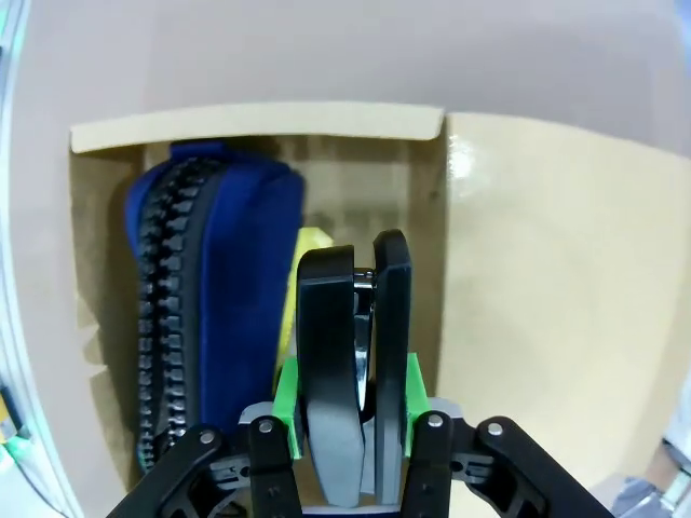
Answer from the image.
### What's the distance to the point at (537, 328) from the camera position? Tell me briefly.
17.5 centimetres or so.

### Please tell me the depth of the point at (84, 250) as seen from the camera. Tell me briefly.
17.4 centimetres or so.

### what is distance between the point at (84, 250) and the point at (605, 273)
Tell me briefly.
Best guess: 27.1 centimetres.

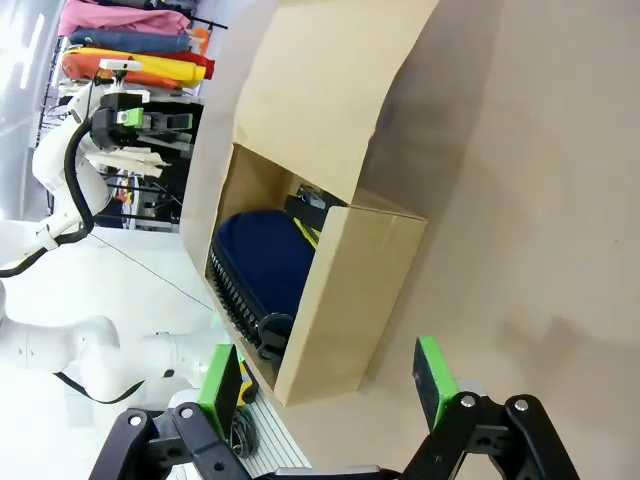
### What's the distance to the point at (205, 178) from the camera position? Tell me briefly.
75.1 centimetres or so.

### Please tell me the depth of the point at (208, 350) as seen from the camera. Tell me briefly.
86.8 centimetres or so.

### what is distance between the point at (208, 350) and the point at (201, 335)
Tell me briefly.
Best guess: 4.9 centimetres.

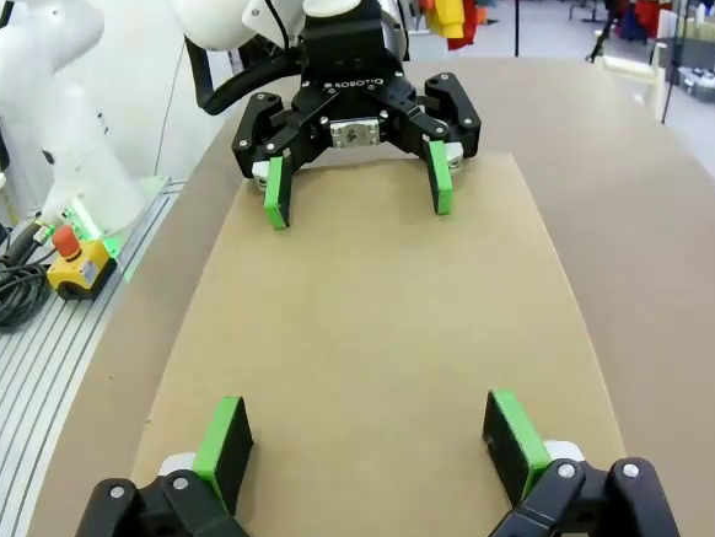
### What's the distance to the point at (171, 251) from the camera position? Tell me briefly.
39.5 centimetres or so.

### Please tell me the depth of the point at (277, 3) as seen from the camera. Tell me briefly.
28.1 centimetres or so.

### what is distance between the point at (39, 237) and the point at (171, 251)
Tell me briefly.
Best guess: 40.9 centimetres.

